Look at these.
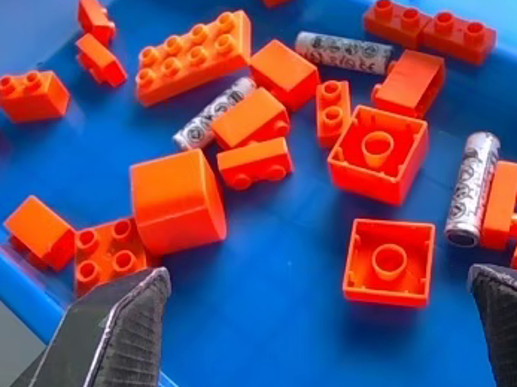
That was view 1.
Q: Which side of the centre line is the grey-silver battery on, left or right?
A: Right.
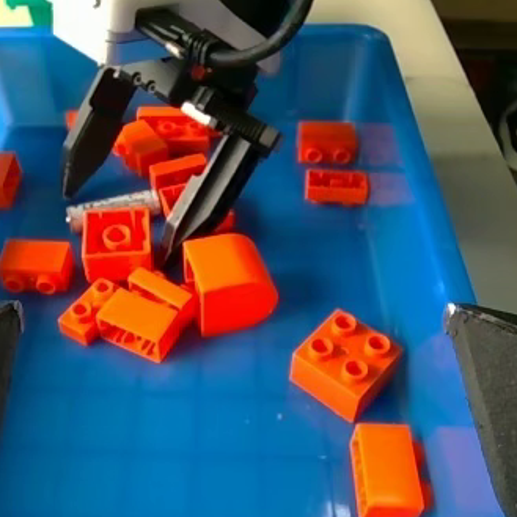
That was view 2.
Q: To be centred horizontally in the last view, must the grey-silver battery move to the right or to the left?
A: Right.
